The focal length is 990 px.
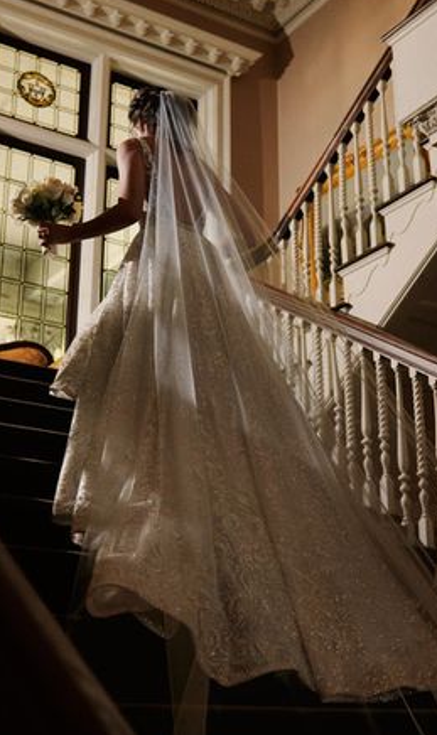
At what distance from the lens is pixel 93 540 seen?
7.82ft

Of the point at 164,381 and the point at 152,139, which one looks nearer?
the point at 164,381

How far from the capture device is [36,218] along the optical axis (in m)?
4.59

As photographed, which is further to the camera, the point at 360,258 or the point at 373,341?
the point at 360,258

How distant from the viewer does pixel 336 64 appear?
9928mm

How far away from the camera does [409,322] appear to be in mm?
6035

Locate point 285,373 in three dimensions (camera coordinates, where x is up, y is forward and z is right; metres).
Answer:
(-0.02, 3.05, 0.21)

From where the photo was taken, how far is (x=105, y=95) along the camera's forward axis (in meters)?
9.81

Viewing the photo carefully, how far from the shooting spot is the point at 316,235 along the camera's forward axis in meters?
6.85

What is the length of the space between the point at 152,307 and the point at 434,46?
10.5 ft

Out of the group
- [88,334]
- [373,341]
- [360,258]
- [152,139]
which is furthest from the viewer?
[360,258]

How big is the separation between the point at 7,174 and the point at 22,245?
73cm

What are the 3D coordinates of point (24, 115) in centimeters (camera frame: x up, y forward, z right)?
(237, 950, -183)

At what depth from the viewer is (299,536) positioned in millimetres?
2471

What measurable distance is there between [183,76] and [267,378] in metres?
7.94

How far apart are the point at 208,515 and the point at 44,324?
22.0 feet

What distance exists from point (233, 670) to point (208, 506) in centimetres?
43

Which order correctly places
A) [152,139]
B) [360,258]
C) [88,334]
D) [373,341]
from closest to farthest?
[88,334]
[152,139]
[373,341]
[360,258]

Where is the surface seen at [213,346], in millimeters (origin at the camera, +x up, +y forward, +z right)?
(60, 2925, -15)

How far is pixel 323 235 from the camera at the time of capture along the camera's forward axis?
6.83 m

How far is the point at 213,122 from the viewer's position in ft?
33.3

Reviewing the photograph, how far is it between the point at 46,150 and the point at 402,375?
567cm

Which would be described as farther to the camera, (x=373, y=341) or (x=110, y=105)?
(x=110, y=105)
